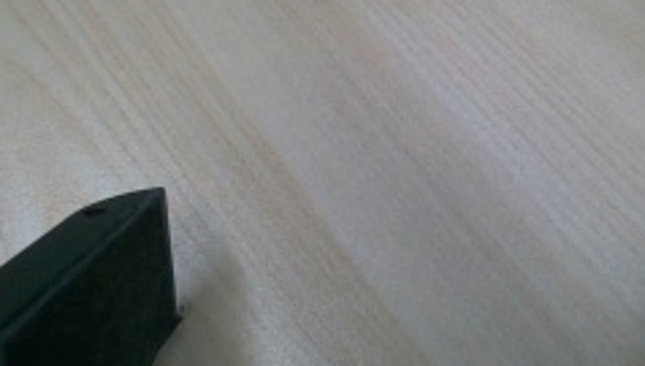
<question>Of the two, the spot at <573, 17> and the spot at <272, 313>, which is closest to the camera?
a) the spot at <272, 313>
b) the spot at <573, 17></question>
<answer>a) the spot at <272, 313></answer>
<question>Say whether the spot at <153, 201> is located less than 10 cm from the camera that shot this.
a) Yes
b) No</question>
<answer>a) Yes</answer>
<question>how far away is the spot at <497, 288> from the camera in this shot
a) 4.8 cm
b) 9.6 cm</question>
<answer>b) 9.6 cm</answer>
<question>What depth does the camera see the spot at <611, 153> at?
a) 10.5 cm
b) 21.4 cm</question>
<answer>a) 10.5 cm</answer>
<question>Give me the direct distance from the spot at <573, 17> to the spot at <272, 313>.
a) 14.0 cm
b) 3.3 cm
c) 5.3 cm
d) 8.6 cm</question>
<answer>d) 8.6 cm</answer>
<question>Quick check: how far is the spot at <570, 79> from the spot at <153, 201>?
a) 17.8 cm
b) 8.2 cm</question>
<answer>b) 8.2 cm</answer>
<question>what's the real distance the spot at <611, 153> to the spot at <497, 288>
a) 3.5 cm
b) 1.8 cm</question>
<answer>a) 3.5 cm</answer>
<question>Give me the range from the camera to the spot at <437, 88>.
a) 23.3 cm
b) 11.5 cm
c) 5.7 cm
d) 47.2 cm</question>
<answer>b) 11.5 cm</answer>
